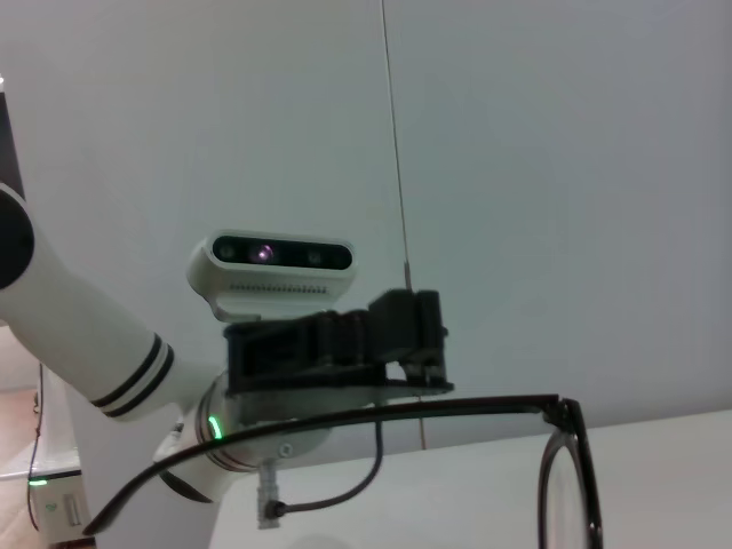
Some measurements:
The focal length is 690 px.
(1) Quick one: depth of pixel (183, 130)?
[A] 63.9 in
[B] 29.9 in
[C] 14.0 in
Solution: B
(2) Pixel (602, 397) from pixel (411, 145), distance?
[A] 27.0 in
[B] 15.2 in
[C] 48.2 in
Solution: B
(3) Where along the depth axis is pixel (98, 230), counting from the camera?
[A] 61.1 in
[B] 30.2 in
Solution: B
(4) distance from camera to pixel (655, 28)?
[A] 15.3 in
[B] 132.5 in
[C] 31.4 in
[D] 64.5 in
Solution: C
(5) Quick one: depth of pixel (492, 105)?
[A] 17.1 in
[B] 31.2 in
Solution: B
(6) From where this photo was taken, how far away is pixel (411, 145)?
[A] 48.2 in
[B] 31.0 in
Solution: B
